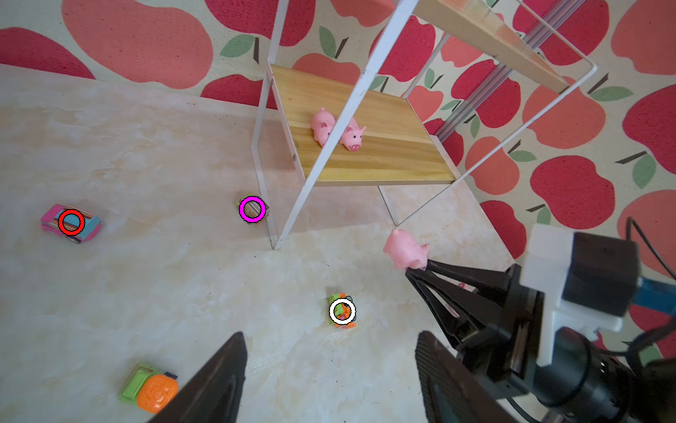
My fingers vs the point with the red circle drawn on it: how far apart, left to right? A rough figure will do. Left by 28 cm
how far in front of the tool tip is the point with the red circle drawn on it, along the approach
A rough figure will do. 16 cm
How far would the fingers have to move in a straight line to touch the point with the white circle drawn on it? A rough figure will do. 27 cm
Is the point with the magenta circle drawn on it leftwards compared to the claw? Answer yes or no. Yes
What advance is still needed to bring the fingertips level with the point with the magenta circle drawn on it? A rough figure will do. 26 cm
